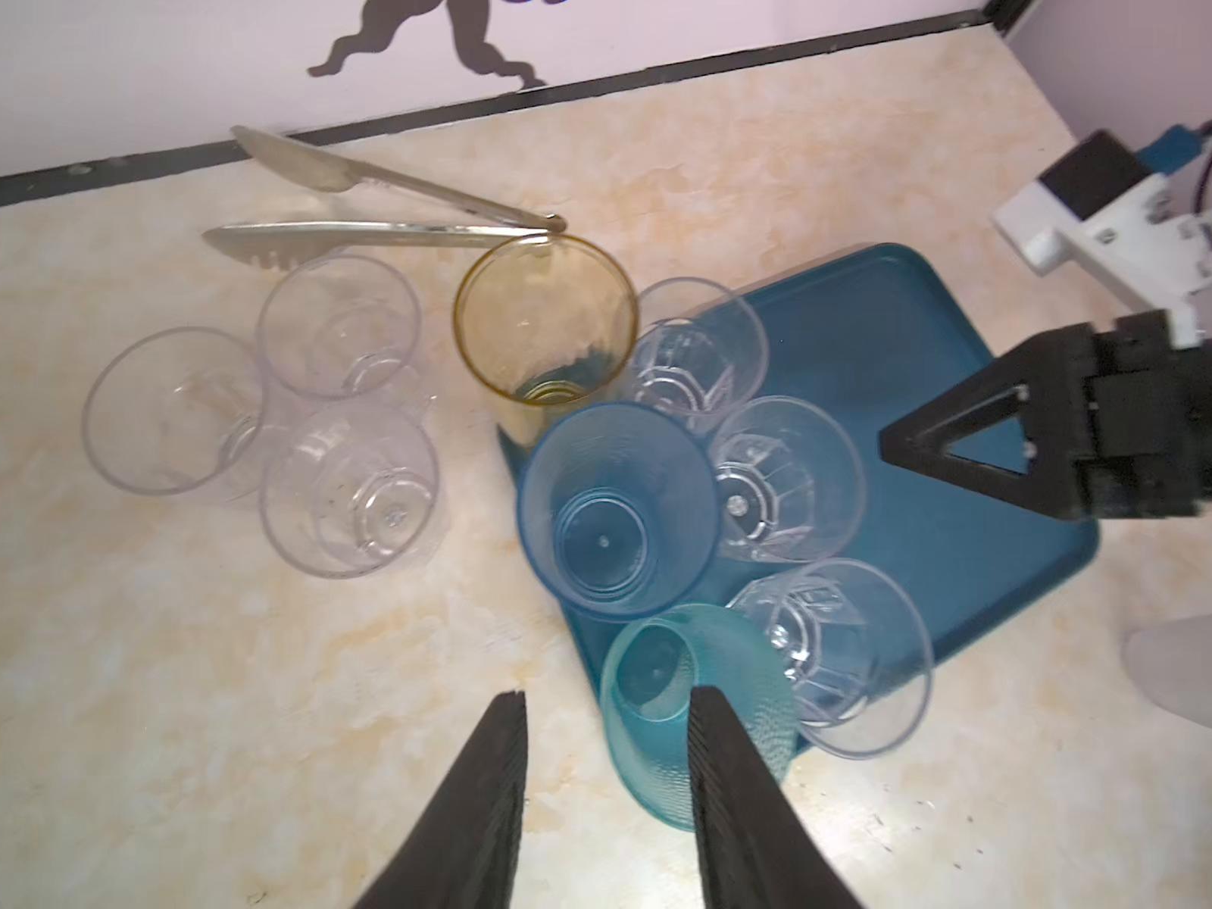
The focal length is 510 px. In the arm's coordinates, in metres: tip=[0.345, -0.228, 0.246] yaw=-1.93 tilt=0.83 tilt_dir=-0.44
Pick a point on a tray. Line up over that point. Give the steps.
Tray: at (876, 342)
Where the gripper would land: (565, 666)
Error right in the picture ~ 0.241 m
Error up in the picture ~ 0.219 m
Picture right, in the arm's axes = (cos(yaw), sin(yaw)) = (cos(-1.93), sin(-1.93)) = (-0.352, -0.936)
Picture up, in the arm's axes = (-sin(yaw), cos(yaw)) = (0.936, -0.352)
Move = error right * picture right + error up * picture up = 0.241 * (-0.352, -0.936) + 0.219 * (0.936, -0.352) = (0.120, -0.303) m
Target = tip + move = (0.345, -0.228) + (0.120, -0.303) = (0.465, -0.531) m
Length of the move = sqrt(0.120**2 + (-0.303)**2) = 0.326 m
Lined up before moving (within 0.02 m)? 0.326 >= 0.02, so no
